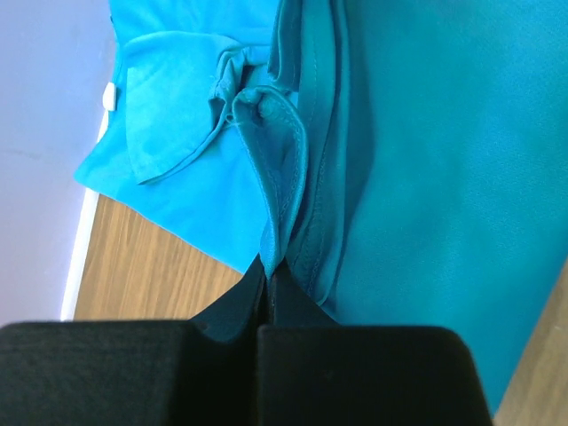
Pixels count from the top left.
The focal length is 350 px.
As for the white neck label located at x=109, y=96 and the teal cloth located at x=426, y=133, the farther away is the white neck label.
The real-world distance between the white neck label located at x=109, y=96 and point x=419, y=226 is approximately 35.1 cm.
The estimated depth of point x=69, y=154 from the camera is 37.1 cm.
